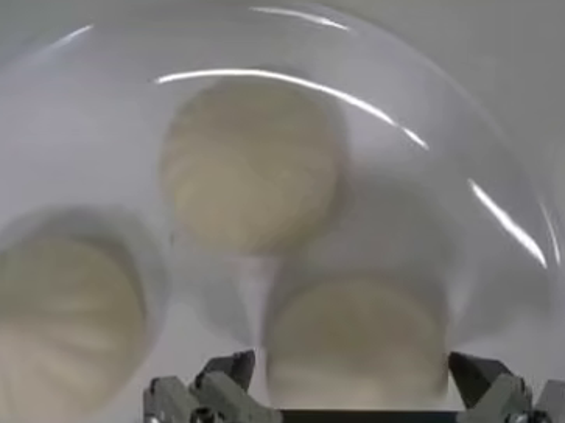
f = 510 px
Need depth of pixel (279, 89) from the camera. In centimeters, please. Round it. 25 centimeters
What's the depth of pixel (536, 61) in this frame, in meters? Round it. 0.26 meters
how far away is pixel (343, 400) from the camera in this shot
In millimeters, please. 237 millimeters
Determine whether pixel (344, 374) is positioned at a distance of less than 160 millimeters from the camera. no
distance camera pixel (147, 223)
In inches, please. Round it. 10 inches
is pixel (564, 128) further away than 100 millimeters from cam yes
